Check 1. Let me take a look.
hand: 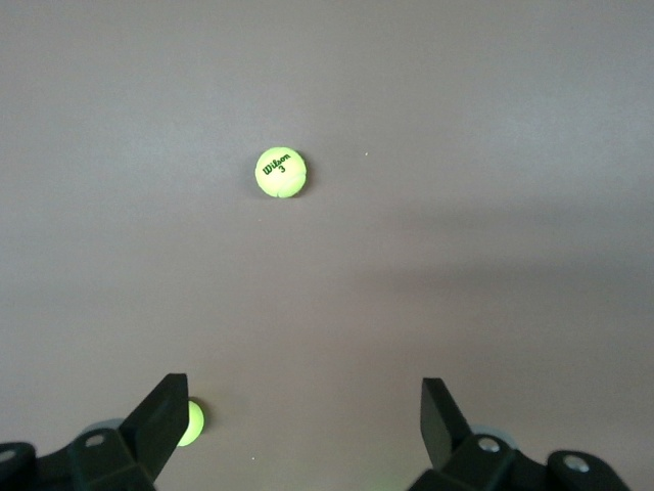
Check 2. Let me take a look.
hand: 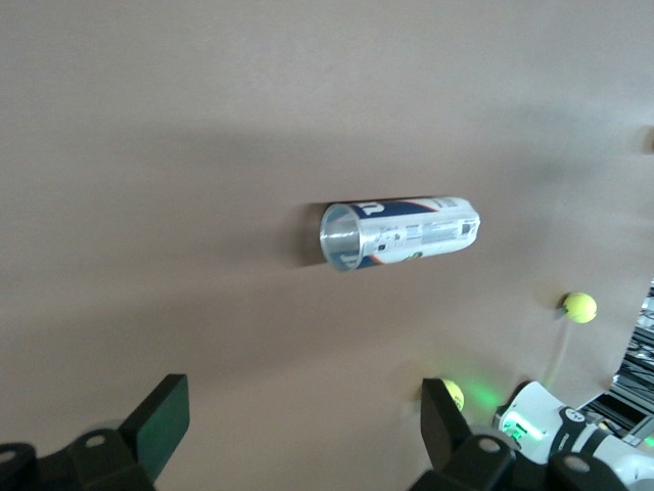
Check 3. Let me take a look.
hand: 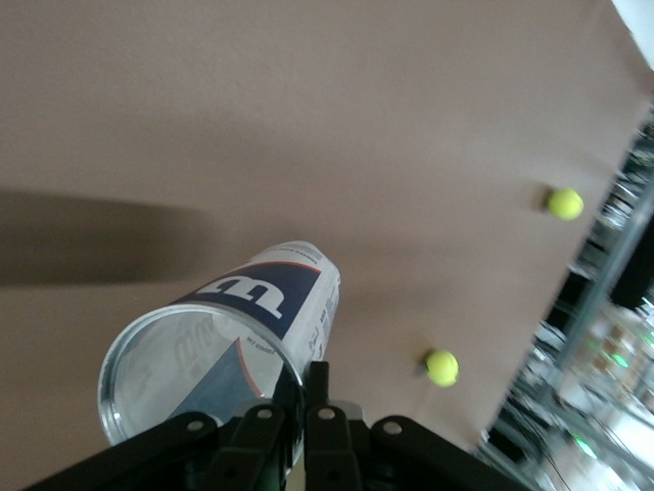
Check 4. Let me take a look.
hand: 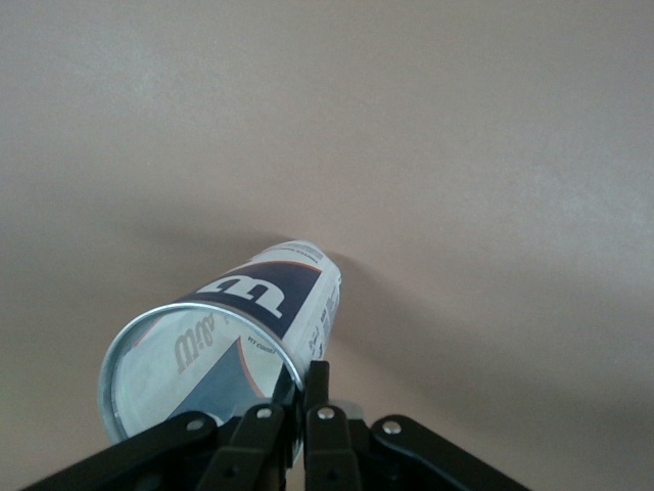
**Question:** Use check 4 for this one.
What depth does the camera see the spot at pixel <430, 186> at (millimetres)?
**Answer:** 349

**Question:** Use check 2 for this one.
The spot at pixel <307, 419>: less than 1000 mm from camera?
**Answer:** Yes

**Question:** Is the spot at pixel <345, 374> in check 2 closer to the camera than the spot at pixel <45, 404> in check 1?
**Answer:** Yes

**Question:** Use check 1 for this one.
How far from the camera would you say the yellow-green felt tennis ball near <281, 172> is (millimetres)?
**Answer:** 515

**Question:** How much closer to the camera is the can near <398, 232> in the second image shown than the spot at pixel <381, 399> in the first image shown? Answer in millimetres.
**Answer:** 202

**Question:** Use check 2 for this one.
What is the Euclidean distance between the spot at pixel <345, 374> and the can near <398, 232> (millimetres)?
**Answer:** 241

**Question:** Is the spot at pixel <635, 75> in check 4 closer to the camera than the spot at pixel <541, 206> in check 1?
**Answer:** Yes

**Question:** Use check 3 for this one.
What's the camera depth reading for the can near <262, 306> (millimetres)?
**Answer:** 153

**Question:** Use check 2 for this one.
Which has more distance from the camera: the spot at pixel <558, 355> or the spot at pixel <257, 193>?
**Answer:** spot at pixel <558, 355>

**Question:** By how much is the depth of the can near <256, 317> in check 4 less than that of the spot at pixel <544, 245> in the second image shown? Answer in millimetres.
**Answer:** 647

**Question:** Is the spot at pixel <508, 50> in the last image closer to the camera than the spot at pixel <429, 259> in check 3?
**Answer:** Yes

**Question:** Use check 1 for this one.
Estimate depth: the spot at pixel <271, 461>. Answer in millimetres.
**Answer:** 663

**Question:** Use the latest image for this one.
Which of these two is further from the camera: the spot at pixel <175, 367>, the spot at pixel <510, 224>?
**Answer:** spot at pixel <510, 224>

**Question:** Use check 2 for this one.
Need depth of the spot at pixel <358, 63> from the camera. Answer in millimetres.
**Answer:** 421

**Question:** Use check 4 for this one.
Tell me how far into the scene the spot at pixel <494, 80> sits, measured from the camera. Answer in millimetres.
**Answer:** 334

